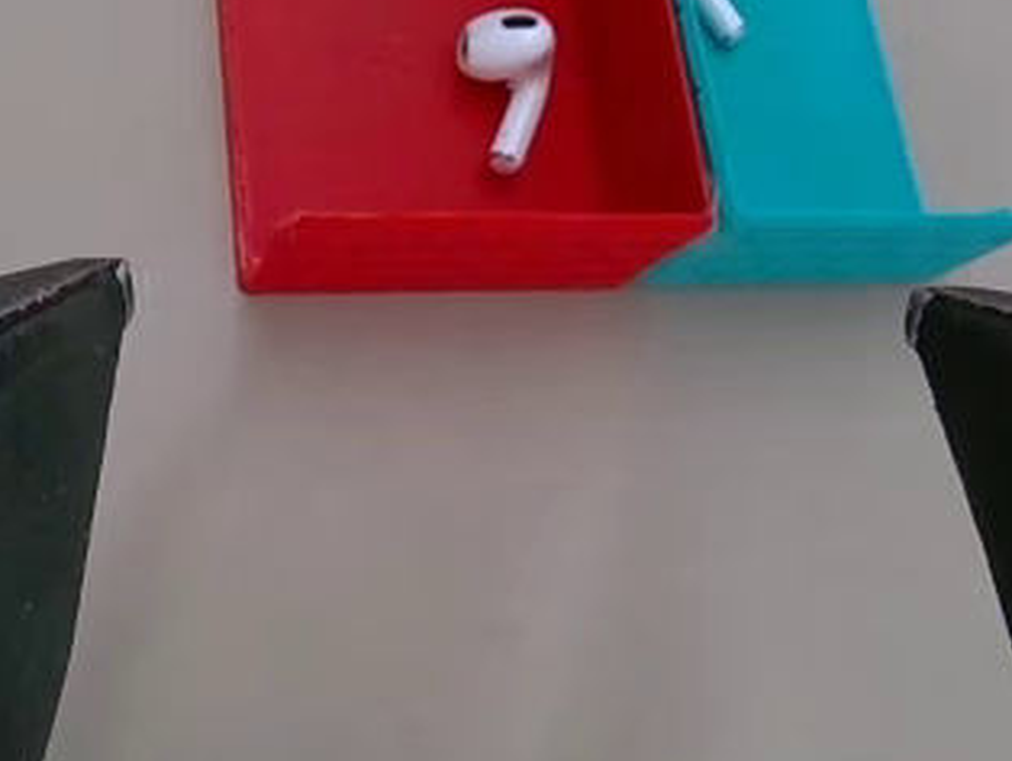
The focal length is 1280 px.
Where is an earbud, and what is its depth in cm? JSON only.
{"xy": [507, 46], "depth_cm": 22.8}
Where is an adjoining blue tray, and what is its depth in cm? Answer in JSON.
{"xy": [794, 104], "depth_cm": 26.2}
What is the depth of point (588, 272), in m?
0.220
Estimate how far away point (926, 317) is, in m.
0.103
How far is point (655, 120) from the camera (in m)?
0.225
